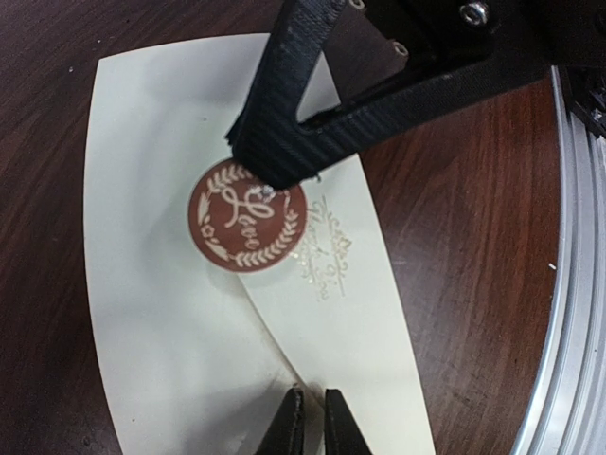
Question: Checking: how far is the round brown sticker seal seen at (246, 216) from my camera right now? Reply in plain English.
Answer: Seen from the camera, the round brown sticker seal seen at (246, 216) lies at a depth of 7.4cm.

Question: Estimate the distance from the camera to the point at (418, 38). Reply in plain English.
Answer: The photo places the point at (418, 38) at a depth of 7.3cm.

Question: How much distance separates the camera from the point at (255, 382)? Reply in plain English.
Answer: The camera is separated from the point at (255, 382) by 9.6cm.

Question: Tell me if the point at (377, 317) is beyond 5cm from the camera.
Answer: yes

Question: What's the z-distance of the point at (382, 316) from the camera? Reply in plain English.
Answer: Along the camera's viewing axis, the point at (382, 316) is 11.2cm out.

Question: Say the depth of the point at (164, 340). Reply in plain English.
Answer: The camera is separated from the point at (164, 340) by 9.3cm.

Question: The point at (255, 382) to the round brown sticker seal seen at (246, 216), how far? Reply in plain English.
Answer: The 3D distance between the point at (255, 382) and the round brown sticker seal seen at (246, 216) comes to 5.6cm.

